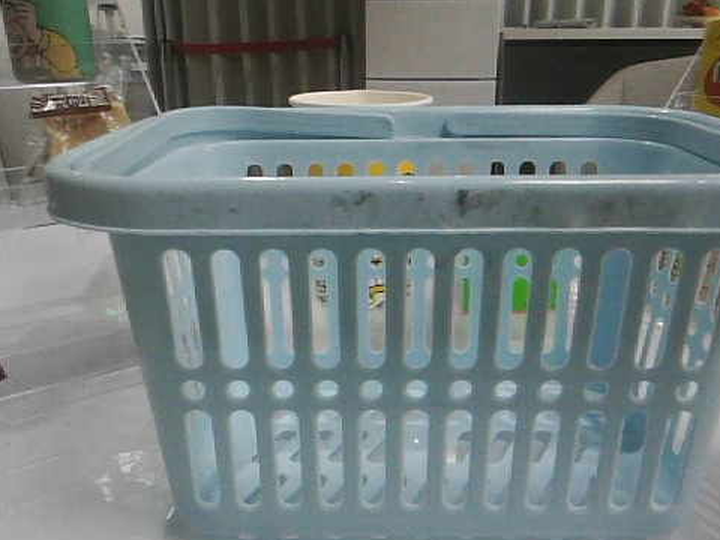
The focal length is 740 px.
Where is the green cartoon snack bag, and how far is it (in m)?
(48, 39), 0.589 m
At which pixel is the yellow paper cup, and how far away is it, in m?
(315, 99), 0.665 m
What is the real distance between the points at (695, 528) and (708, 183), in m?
0.19
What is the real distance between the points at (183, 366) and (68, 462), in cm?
16.6
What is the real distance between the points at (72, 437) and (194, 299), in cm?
21.1
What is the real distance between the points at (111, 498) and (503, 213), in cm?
26.7
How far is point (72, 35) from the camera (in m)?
0.60
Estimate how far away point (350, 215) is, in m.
0.26
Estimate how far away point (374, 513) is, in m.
0.34
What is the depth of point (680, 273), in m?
0.29
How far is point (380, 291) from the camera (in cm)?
29.4
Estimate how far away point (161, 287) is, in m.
0.29
